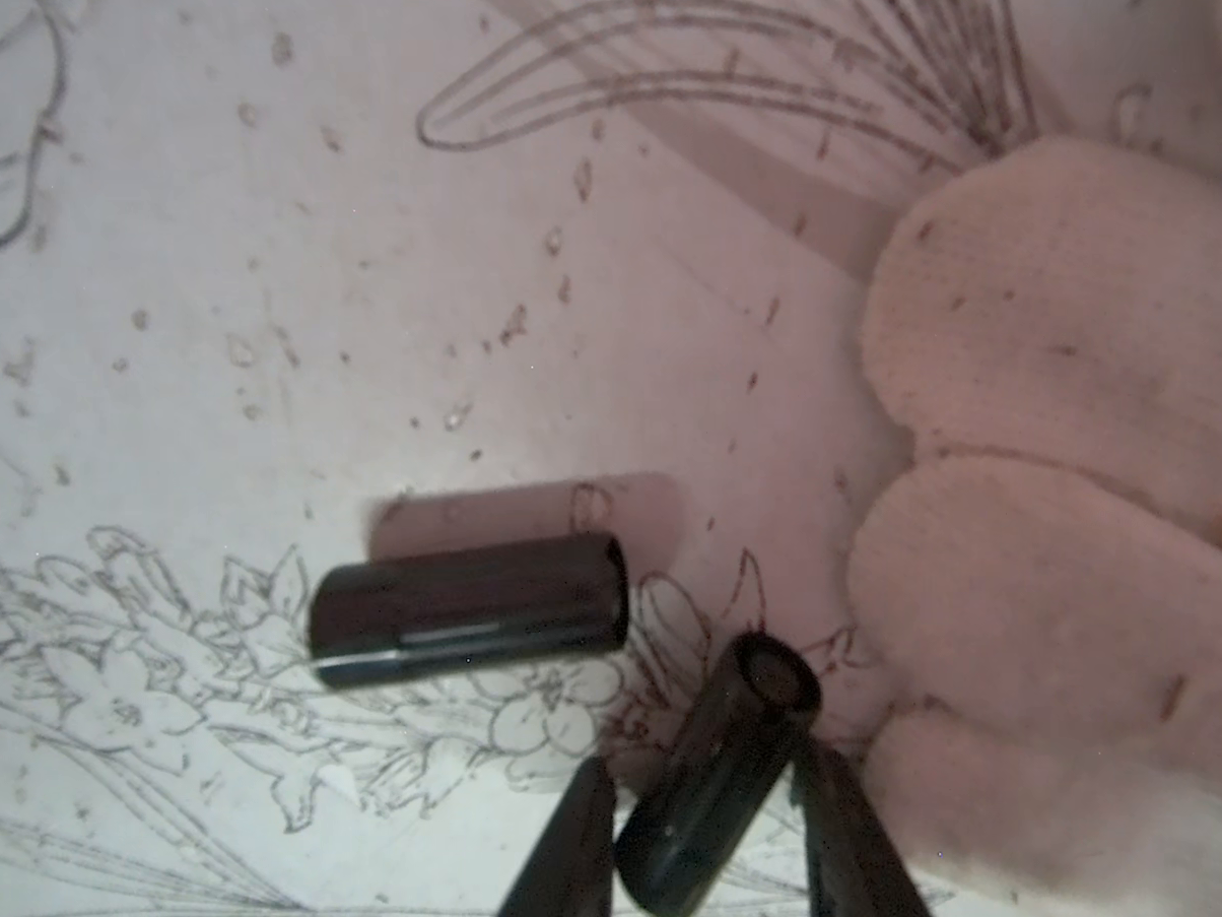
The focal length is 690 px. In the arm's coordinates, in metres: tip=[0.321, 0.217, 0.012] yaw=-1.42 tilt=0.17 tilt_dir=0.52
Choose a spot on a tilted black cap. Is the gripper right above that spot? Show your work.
Tilted black cap: pixel (706, 793)
Spot straight below the gripper: (699, 797)
Error right in the image ≈ 0.002 m
Error up in the image ≈ 0.007 m
Image right, in the arm's axes = (cos(yaw), sin(yaw)) = (cos(-1.42), sin(-1.42)) = (0.150, -0.989)
Image up, in the arm's axes = (-sin(yaw), cos(yaw)) = (0.989, 0.150)
Move = error right × image right + error up × image up = 0.002 × (0.150, -0.989) + 0.007 × (0.989, 0.150) = (0.007, -0.001) m
Goal = tip + move = (0.321, 0.217) + (0.007, -0.001) = (0.328, 0.216) m
Distance to move = √(0.007² + (-0.001)²) = 0.007 m
Lined up (within 0.02 m)? 0.007 < 0.02, so yes
